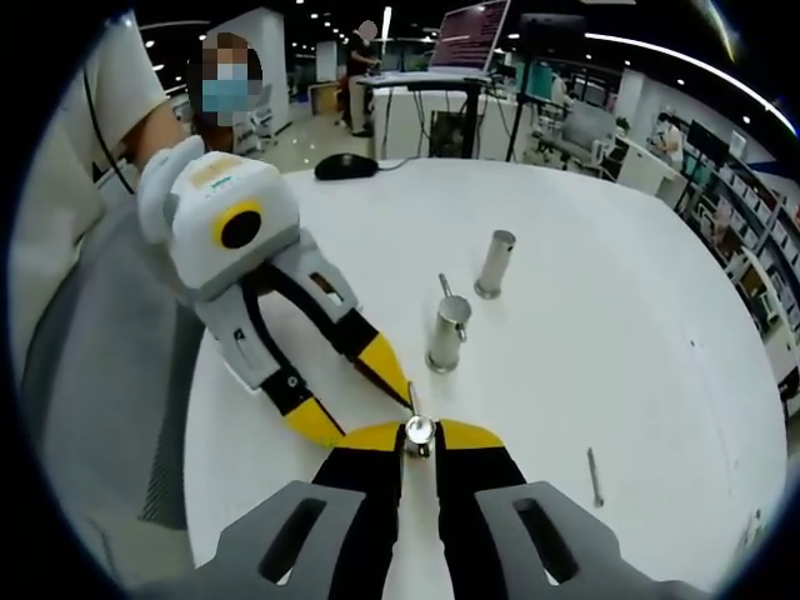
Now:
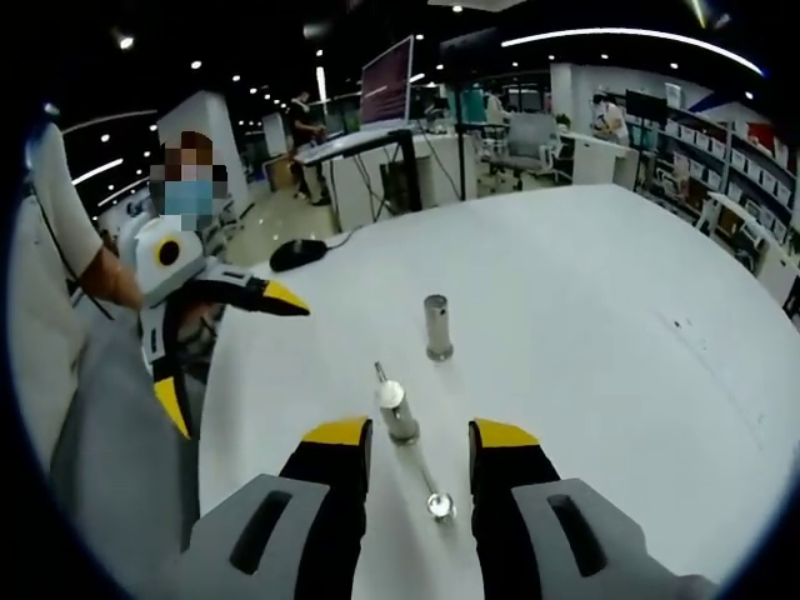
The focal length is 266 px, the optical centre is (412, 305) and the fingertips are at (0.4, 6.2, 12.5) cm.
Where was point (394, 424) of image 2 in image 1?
[442, 345]
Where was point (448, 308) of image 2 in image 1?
[514, 246]
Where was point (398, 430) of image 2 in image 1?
[441, 354]
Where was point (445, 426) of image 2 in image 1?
[483, 363]
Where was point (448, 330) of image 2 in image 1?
[503, 271]
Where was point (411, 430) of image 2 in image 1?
[450, 360]
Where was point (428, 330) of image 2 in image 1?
[485, 264]
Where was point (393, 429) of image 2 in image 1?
[436, 352]
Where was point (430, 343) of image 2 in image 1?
[481, 278]
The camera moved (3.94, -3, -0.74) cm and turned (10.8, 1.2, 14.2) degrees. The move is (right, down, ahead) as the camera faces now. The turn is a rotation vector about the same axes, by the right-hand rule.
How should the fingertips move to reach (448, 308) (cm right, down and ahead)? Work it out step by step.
In image 1: (514, 246)
Lens distortion: too large to triangulate
Estimated depth ≈ 21.8 cm
Right of the camera = (x - centre x) * depth / focal length = (448 - 412) * 21.8 / 266 = 3.0 cm
Down from the camera = (y - centre y) * depth / focal length = (308 - 305) * 21.8 / 266 = 0.2 cm
Offset = (right, down, depth) - fingertips = (3.0, 0.2, 21.8) - (0.4, 6.2, 12.5) = (2.6, -6.0, 9.3) cm
Between the fingers? no
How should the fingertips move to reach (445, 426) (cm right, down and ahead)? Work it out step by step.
In image 1: (483, 363)
Lens distortion: small
Corrected for the turn = (483, 363) rotated by (-10.8, -1.2, -14.2) degrees = (500, 397)
Shift in x = 500 - 445 = 55 px
Pixels from centre = 500 - 412 = 88 px
Depth = (focal length * move right - pixels from centre * move ahead) / shift = (266 * 3.94 - 88 * (-0.74)) / 55 = (1048.04 - (-65.12)) / 55 = 1113.16 / 55 = 20.2 cm
Right of the camera ≈ 2.8 cm
Down from the camera ≈ 10.0 cm
Offset = (right, down, depth) - fingertips = (2.8, 10.0, 20.2) - (0.4, 6.2, 12.5) = (2.4, 3.8, 7.7) cm
Between the fingers? no
